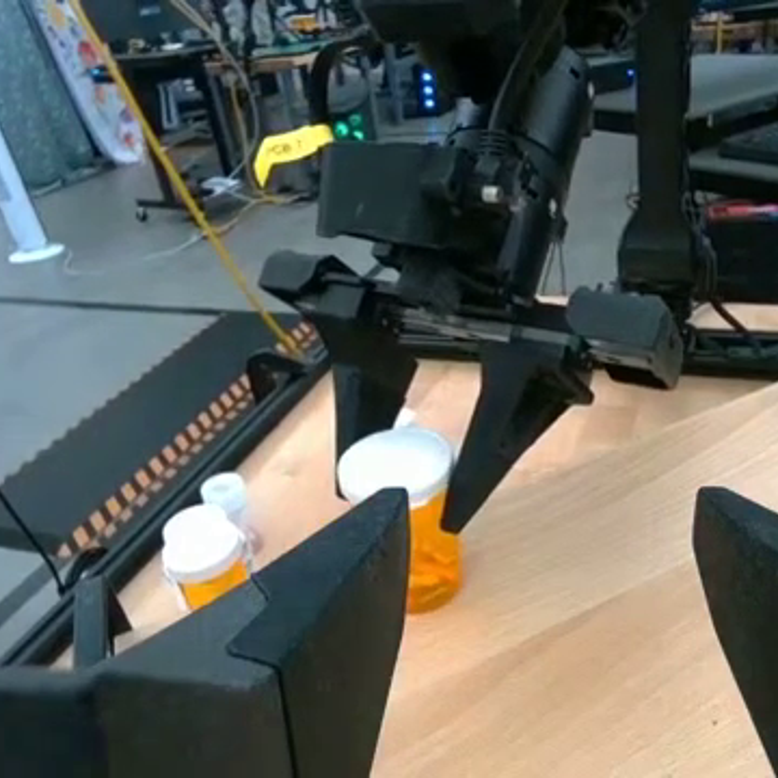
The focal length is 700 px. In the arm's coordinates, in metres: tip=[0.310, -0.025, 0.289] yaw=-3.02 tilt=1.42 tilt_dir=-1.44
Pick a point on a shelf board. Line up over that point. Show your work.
Shelf board: pixel (664, 565)
Where the gripper would land: below the image
Offset right in the image ≈ 0.056 m
Offset up in the image ≈ 0.142 m
Image right, in the arm's axes = (cos(yaw), sin(yaw)) = (cos(-3.02), sin(-3.02)) = (-0.993, -0.121)
Image up, in the arm's axes = (-sin(yaw), cos(yaw)) = (0.121, -0.993)
Move = offset right × image right + offset up × image up = 0.056 × (-0.993, -0.121) + 0.142 × (0.121, -0.993) = (-0.038, -0.148) m
New position = tip + move = (0.310, -0.025) + (-0.038, -0.148) = (0.272, -0.173) m
Distance to move = √((-0.038)² + (-0.148)²) = 0.153 m
Lined up to begin with (within 0.02 m)? 0.153 ≥ 0.02, so no
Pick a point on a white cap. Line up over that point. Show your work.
White cap: pixel (396, 461)
Where the gripper would land: below the image
Offset right in the image ≈ -0.052 m
Offset up in the image ≈ 0.137 m
Image right, in the arm's axes = (cos(yaw), sin(yaw)) = (cos(-3.02), sin(-3.02)) = (-0.993, -0.121)
Image up, in the arm's axes = (-sin(yaw), cos(yaw)) = (0.121, -0.993)
Move = offset right × image right + offset up × image up = -0.052 × (-0.993, -0.121) + 0.137 × (0.121, -0.993) = (0.068, -0.130) m
New position = tip + move = (0.310, -0.025) + (0.068, -0.130) = (0.378, -0.155) m
Distance to move = √(0.068² + (-0.130)²) = 0.147 m
Lined up to begin with (within 0.02 m)? 0.147 ≥ 0.02, so no
